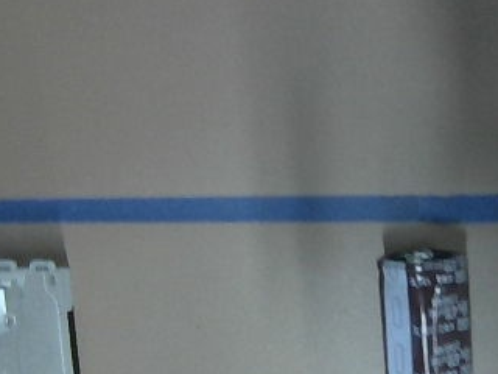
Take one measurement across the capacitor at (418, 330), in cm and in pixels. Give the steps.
Real size ≈ 3.0 cm
Edge pixels: (383, 332), (470, 328)
Size in the image = √((470 - 383)² + (332 - 328)²) = 87 px
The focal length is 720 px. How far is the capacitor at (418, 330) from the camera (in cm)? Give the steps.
Distance = focal length · real size / size in the image = 720 · 3.0 / 87 = 24.8 cm
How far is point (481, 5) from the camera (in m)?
0.246
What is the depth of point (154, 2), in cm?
27.1
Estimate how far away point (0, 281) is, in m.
0.266
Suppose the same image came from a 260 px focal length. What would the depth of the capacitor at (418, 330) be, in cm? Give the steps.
Distance = focal length · real size / size in the image = 260 · 3.0 / 87 = 9.0 cm
